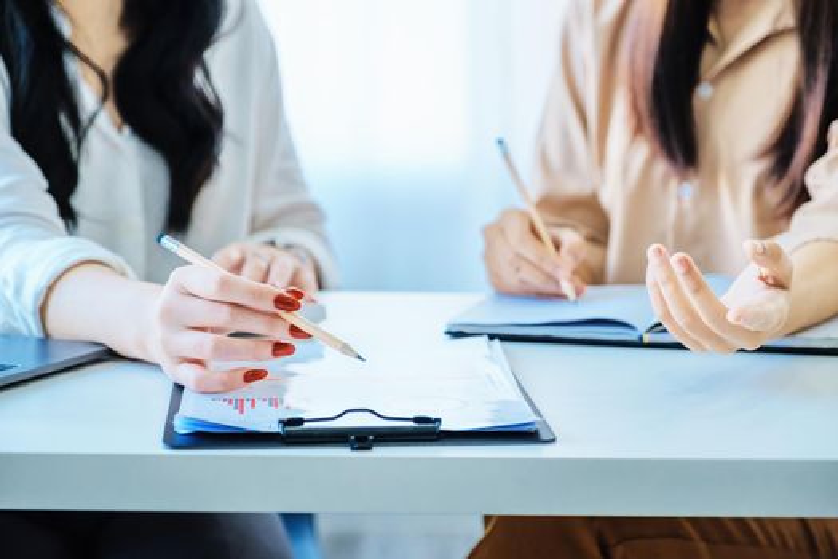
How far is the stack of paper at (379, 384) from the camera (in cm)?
133.4
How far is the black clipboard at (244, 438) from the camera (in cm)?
123.9
